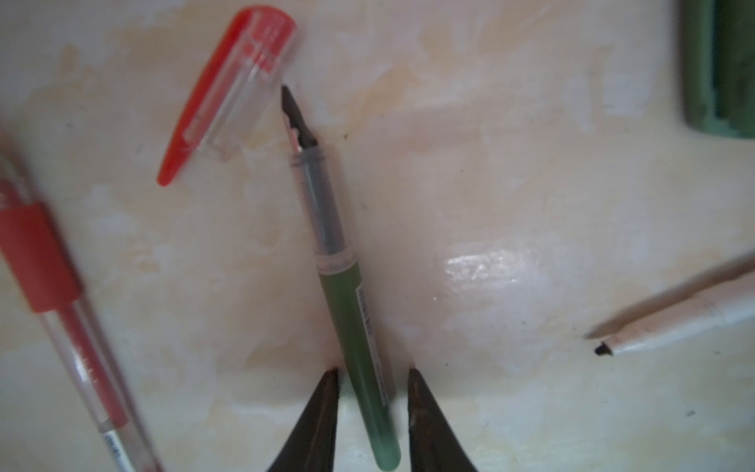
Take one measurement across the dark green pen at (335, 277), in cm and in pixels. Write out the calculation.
Real size ≈ 1.2 cm
Opposite edges: (320, 282), (360, 271)
Apparent size = √((360 - 320)² + (282 - 271)²) = 41 px
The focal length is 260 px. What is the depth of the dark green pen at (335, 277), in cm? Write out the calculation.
Depth = focal length · real size / apparent size = 260 · 1.2 / 41 = 7.6 cm
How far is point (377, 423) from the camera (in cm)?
9.2
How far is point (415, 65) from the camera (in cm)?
6.7
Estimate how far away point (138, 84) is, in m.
0.069
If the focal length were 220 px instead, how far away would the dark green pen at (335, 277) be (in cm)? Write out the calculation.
Depth = focal length · real size / apparent size = 220 · 1.2 / 41 = 6.4 cm
